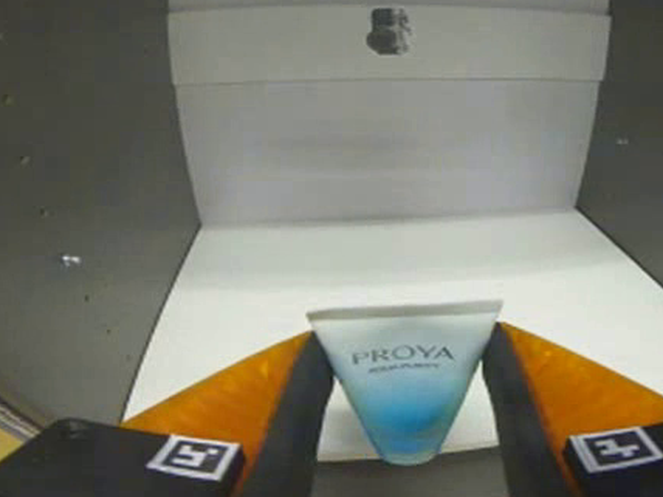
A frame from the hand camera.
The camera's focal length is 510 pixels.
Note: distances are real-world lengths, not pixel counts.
**how far apart the point at x=34, y=220 and the point at x=310, y=294
A rough figure will do. Tell me briefly.**
Straight line: 21 cm.

**How far from the point at x=132, y=175 is the point at x=525, y=324? A rough figure will do. Tell me briefly.**
Best guess: 29 cm.

**Depth to the point at x=465, y=285, please. A rough figure will do. Answer in a sentence.**
The depth is 38 cm.

**Which lies at a shorter distance from the camera: the point at x=310, y=294 or the point at x=549, y=488? Answer in a sentence.**
The point at x=549, y=488 is closer to the camera.

**Find out if the point at x=525, y=324 is farther than 21 cm from the camera
Return a boolean.**
true

**How far back from the lens is the point at x=34, y=220? A rough figure will do. Tell me briefly.**
Estimated at 21 cm.

**Estimate the camera's range to the point at x=132, y=175. A rough figure will do. Tell me briefly.**
Depth: 33 cm.

